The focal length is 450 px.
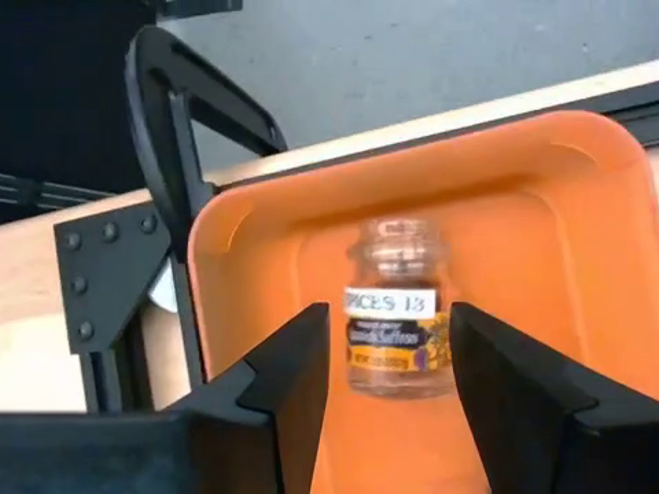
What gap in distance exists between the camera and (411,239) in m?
0.159

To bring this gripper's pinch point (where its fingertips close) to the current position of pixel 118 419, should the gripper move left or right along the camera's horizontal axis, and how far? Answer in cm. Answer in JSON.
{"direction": "left", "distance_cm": 3.1}

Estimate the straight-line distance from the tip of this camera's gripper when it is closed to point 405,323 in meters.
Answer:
0.028

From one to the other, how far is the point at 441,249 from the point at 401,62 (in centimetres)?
92.7

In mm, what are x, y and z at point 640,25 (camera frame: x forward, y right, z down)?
(853, 615, -439)

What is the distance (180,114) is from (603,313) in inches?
6.92

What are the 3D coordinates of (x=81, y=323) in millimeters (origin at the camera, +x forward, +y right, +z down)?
(197, -108, 33)

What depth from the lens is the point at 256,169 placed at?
0.674 ft

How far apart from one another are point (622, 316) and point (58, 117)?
3.051 ft

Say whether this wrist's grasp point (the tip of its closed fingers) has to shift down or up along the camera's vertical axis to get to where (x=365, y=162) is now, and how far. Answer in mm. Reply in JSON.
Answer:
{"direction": "up", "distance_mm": 44}

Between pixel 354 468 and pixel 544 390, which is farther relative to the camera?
pixel 354 468

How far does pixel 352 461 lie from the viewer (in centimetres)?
18.9

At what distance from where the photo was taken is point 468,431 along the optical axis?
175mm

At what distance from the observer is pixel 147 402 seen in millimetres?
210

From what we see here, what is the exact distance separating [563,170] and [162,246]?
155mm

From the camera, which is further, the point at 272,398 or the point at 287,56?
the point at 287,56

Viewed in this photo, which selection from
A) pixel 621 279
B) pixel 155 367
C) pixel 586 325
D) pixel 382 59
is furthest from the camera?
pixel 382 59

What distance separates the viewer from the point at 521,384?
68mm

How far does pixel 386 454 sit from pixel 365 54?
3.224ft

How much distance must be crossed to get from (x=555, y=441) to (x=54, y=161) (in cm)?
93.0

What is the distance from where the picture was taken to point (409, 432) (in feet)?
0.597

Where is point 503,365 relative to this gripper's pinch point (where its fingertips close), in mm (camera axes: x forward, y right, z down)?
(-35, 15, 0)

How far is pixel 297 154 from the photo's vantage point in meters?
0.201

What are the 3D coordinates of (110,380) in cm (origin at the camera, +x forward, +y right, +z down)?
(19.9, -9.7, 5.9)

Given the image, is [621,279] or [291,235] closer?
[621,279]

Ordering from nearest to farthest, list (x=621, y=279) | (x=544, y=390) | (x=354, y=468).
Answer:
(x=544, y=390) → (x=621, y=279) → (x=354, y=468)

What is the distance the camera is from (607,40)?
86.8 centimetres
